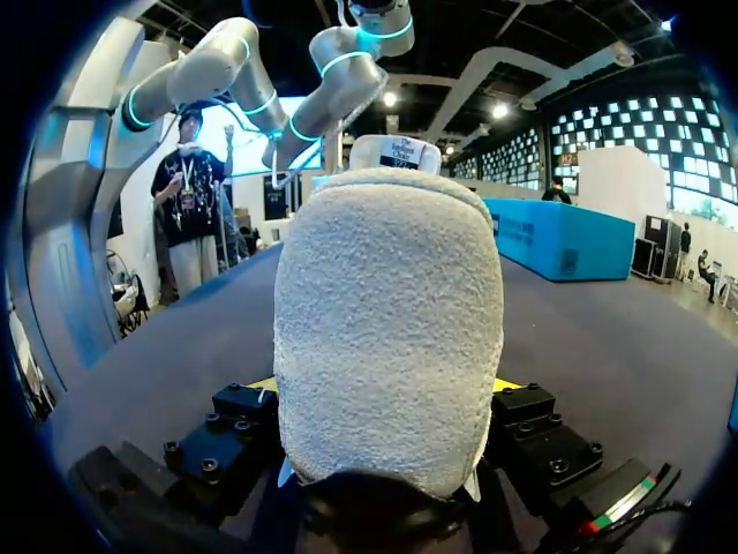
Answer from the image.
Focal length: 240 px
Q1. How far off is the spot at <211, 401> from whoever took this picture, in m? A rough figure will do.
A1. It's about 0.13 metres away.

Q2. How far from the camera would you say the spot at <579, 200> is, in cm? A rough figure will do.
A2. It's about 404 centimetres away.

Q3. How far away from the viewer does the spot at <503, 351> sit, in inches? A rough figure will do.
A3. About 8 inches from the camera.

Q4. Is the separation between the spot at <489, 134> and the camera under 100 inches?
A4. No

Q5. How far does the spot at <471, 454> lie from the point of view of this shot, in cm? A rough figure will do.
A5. It's roughly 5 centimetres from the lens.

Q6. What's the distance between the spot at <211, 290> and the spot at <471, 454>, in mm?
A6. approx 429 millimetres

